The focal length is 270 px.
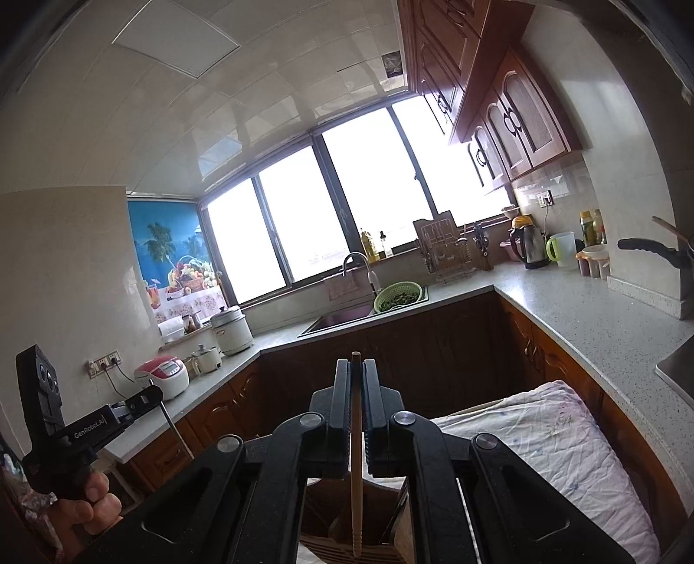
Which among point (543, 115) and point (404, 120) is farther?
point (404, 120)

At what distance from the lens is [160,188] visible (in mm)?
1714

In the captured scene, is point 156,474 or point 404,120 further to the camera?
point 404,120

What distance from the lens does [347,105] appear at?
1.711 meters

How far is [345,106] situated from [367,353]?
185.7 cm

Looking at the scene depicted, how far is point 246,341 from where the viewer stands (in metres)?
1.776

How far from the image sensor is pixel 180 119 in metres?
1.069

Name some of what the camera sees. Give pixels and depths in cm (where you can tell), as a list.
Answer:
- light wooden chopstick [357,486]
- grey countertop [577,304]: 61.1 cm

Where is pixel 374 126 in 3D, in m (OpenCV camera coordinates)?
(0.182, -1.401, 1.857)

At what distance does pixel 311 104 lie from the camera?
1.548 meters

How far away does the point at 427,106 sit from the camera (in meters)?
1.609

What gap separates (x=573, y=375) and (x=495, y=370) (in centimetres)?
84.7

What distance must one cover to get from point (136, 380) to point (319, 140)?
86.63 inches

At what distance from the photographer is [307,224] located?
218.5 centimetres

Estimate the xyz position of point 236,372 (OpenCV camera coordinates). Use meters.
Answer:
(-0.657, 0.425, 1.367)

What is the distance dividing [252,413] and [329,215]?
1.587 m

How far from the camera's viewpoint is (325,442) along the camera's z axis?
0.256ft

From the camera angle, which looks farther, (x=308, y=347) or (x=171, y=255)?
(x=171, y=255)
